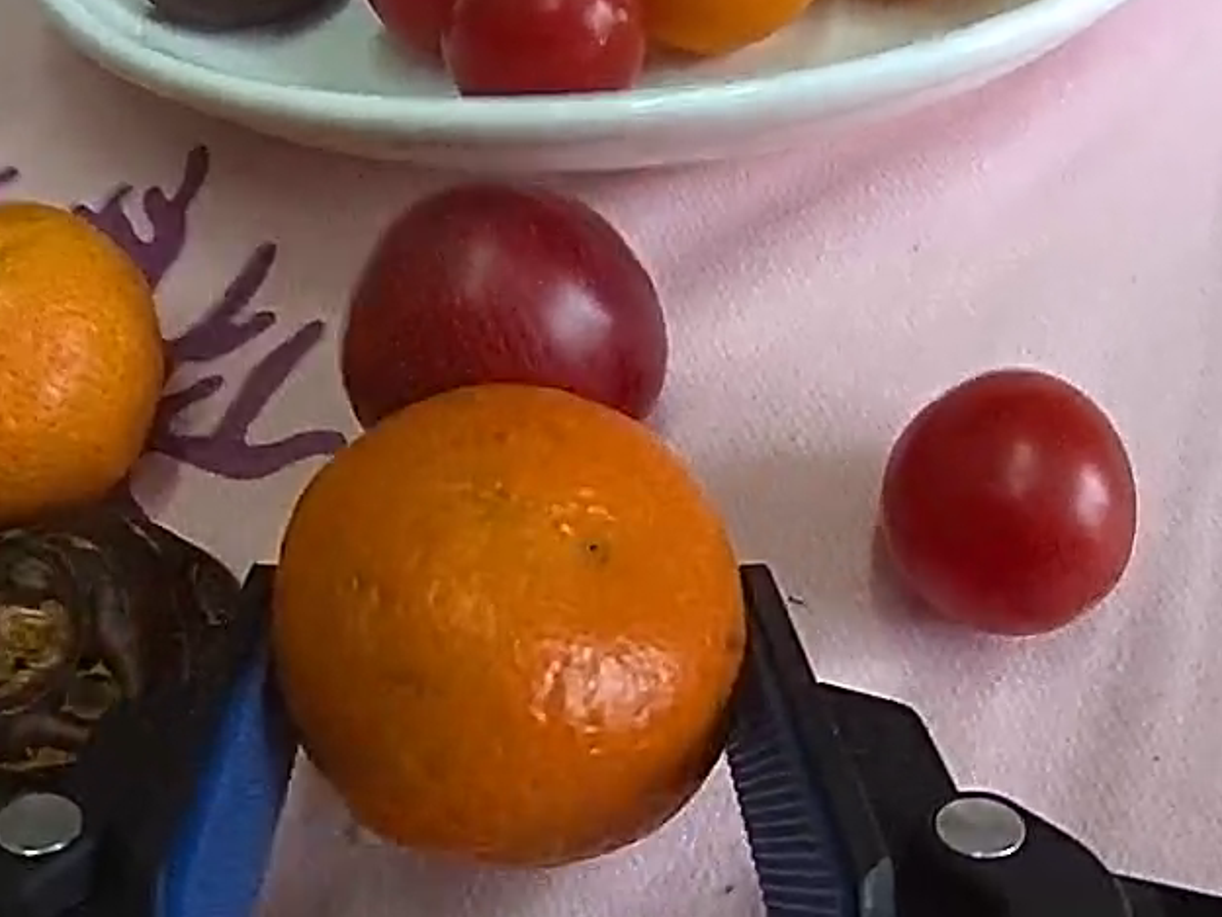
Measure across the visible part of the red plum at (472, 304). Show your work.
Physical span ≈ 3.7 cm
Edge pixels: (349, 307), (660, 300)
Span in the image = √((660 − 349)² + (307 − 300)²) = 311 px
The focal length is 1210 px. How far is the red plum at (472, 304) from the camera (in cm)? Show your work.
Distance from the camera = focal length × physical span / span in the image = 1210 × 3.7 / 311 = 14.4 cm
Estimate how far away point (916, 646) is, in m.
0.14
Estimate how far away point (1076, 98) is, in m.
0.18
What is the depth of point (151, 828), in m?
0.08
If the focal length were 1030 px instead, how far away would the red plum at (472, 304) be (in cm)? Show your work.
Distance from the camera = focal length × physical span / span in the image = 1030 × 3.7 / 311 = 12.3 cm
